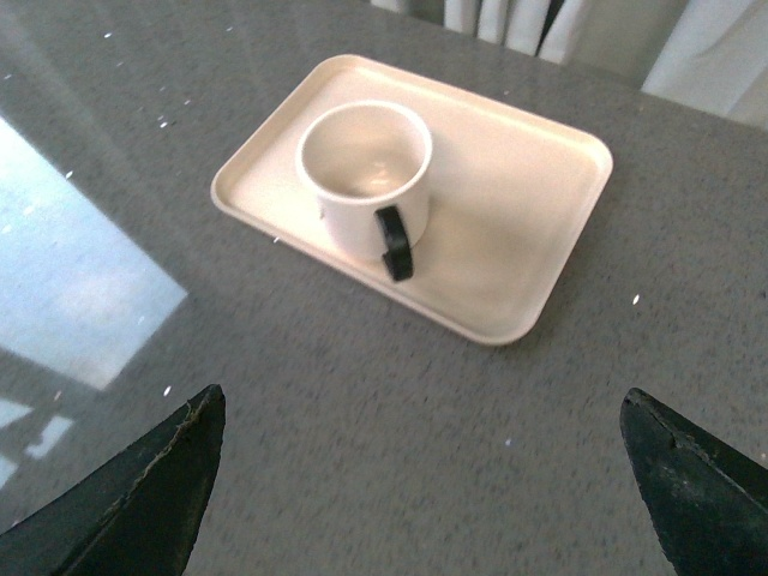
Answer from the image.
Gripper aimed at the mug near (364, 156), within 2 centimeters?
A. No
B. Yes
A.
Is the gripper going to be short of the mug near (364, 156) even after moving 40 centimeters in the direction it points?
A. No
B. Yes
A.
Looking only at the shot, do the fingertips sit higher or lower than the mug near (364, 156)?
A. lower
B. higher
A.
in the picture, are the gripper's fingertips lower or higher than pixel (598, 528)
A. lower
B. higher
B.
